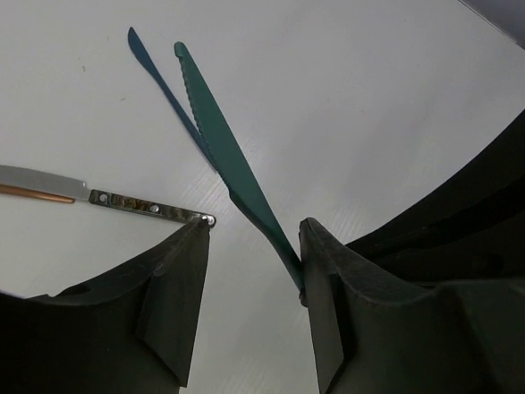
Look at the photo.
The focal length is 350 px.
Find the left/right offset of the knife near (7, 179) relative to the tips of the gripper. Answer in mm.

220 mm left

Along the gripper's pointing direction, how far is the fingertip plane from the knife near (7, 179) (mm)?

112 mm

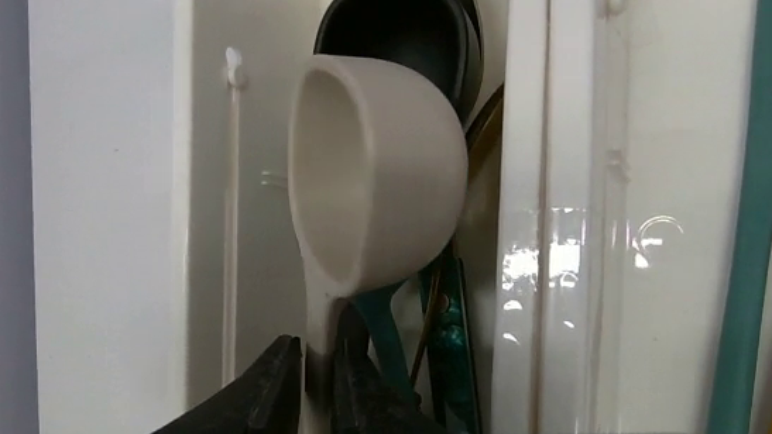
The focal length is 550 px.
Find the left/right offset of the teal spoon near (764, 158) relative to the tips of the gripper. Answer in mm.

101 mm right

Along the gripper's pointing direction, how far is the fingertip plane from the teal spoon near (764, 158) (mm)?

17 mm

